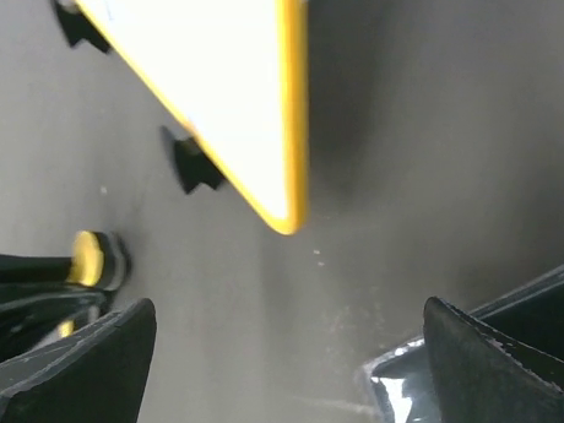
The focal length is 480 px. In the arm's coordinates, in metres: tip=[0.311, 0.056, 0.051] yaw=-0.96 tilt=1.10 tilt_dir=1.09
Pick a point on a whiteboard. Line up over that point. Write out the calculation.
Whiteboard: pixel (207, 19)
Going straight down, the gripper lands at: (363, 300)
Offset right in the image ≈ -0.006 m
Offset up in the image ≈ 0.082 m
Image right, in the arm's axes = (cos(yaw), sin(yaw)) = (cos(-0.96), sin(-0.96)) = (0.574, -0.819)
Image up, in the arm's axes = (-sin(yaw), cos(yaw)) = (0.819, 0.574)
Move = offset right * image right + offset up * image up = -0.006 * (0.574, -0.819) + 0.082 * (0.819, 0.574) = (0.064, 0.052) m
New position = tip + move = (0.311, 0.056) + (0.064, 0.052) = (0.375, 0.108) m
Distance to move = sqrt(0.064^2 + 0.052^2) = 0.082 m
Already lined up (within 0.02 m)? 0.082 >= 0.02, so no
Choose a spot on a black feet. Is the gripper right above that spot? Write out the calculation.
Black feet: pixel (194, 168)
Going straight down, the gripper lands at: (363, 300)
Offset right in the image ≈ -0.071 m
Offset up in the image ≈ 0.055 m
Image right, in the arm's axes = (cos(yaw), sin(yaw)) = (cos(-0.96), sin(-0.96)) = (0.574, -0.819)
Image up, in the arm's axes = (-sin(yaw), cos(yaw)) = (0.819, 0.574)
Move = offset right * image right + offset up * image up = -0.071 * (0.574, -0.819) + 0.055 * (0.819, 0.574) = (0.004, 0.090) m
New position = tip + move = (0.311, 0.056) + (0.004, 0.090) = (0.315, 0.146) m
Distance to move = sqrt(0.004^2 + 0.090^2) = 0.090 m
Lined up (within 0.02 m)? 0.090 >= 0.02, so no
